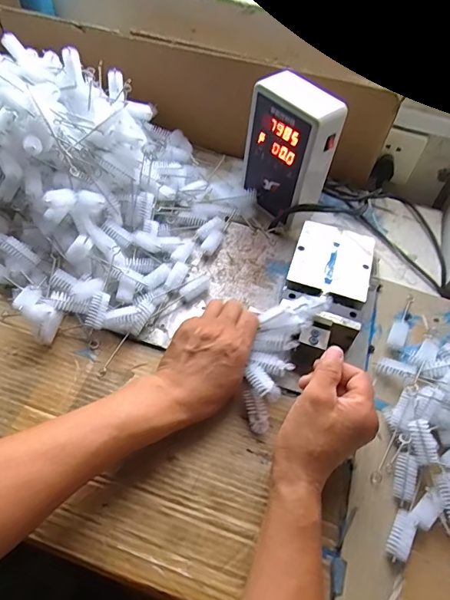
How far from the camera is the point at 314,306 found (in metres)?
0.463

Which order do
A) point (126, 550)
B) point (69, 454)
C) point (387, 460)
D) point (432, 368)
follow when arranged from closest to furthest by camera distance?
1. point (69, 454)
2. point (126, 550)
3. point (387, 460)
4. point (432, 368)

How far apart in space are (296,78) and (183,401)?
415 millimetres

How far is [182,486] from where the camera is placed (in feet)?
1.349

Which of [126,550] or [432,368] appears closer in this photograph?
[126,550]

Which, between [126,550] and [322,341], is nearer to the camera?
[126,550]

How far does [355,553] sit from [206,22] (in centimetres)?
73.1

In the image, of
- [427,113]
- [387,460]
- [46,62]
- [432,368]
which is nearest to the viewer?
[387,460]

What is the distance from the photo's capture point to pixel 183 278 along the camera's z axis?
54.1 cm

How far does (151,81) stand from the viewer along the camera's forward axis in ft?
2.108

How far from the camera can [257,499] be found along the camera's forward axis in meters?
0.409

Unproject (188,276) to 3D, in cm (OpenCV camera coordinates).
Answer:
(-4.7, -3.0, 55.5)

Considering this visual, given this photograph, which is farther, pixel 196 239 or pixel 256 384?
pixel 196 239

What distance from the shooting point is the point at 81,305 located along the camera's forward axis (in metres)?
0.479

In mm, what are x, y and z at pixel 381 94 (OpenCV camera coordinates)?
(214, -282, 590)

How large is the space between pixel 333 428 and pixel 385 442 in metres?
0.104

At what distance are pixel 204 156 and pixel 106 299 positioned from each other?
13.52 inches

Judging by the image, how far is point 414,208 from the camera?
0.688m

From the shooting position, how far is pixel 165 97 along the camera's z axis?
0.656 meters

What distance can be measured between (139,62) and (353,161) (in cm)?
35.3

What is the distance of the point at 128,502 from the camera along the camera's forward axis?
1.303 ft

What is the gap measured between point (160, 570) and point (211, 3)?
72.8cm

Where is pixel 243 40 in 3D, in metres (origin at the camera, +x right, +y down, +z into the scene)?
(0.028, -0.397, 0.658)
